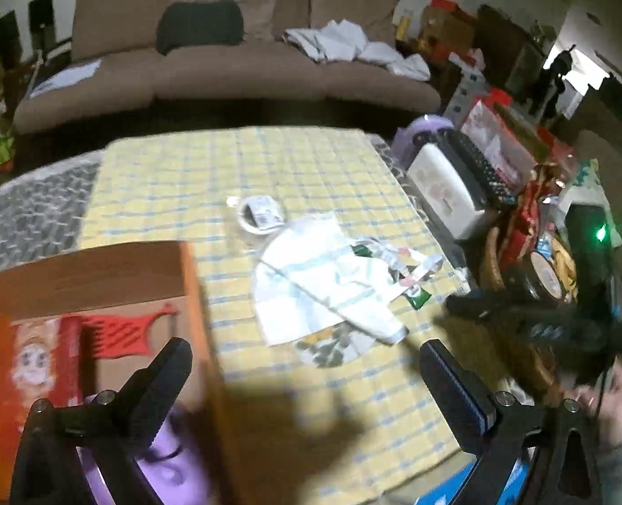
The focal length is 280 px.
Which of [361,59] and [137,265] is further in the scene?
[361,59]

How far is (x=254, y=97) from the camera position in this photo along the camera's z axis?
882 mm

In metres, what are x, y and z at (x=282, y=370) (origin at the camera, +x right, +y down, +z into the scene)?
(-0.029, 0.121, 0.263)

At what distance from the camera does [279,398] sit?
0.805 feet

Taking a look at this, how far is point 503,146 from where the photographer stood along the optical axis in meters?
0.393

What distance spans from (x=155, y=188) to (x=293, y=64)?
0.840m

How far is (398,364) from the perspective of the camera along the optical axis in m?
0.293

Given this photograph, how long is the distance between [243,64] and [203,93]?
189mm

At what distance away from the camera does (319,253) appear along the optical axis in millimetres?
334

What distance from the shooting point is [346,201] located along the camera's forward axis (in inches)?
17.29

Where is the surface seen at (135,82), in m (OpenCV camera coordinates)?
(-0.607, -0.602, 0.680)

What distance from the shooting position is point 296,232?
341mm

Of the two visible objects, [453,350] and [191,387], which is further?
[453,350]

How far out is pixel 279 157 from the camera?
47.3cm

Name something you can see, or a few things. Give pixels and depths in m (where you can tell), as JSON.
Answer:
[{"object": "tape roll", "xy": [258, 217], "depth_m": 0.342}, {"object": "red cartoon packet", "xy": [39, 364]}, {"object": "orange cardboard box", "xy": [196, 301], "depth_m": 0.186}, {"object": "yellow checked cloth", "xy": [312, 176], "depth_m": 0.460}]

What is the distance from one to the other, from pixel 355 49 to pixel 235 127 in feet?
2.246

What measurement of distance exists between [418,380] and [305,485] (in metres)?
0.176

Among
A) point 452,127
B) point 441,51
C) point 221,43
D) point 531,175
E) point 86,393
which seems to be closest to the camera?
point 86,393
